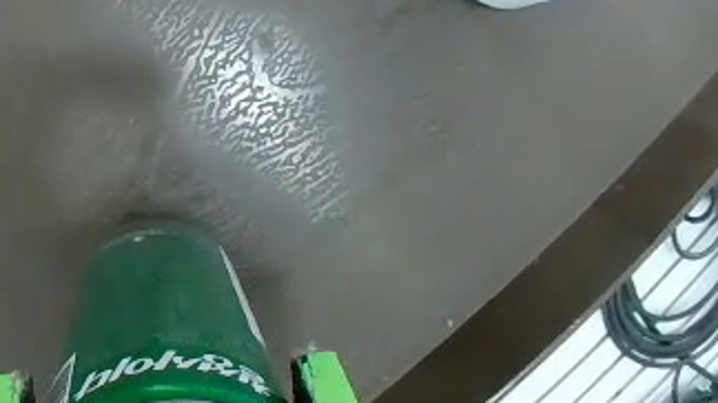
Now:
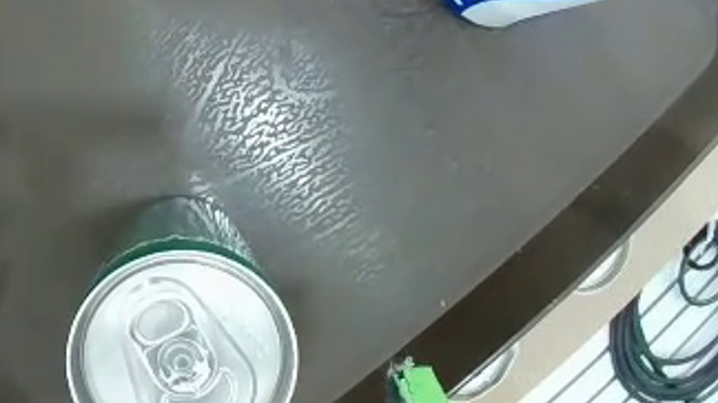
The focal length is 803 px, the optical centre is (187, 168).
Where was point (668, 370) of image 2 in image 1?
[661, 327]
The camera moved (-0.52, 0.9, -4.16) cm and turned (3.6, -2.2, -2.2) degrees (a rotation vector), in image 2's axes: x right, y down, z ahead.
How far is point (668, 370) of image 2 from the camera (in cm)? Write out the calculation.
Same point in image 1: (661, 327)
Lens distortion: too large to triangulate
Depth by eye ≈ 65.5 cm
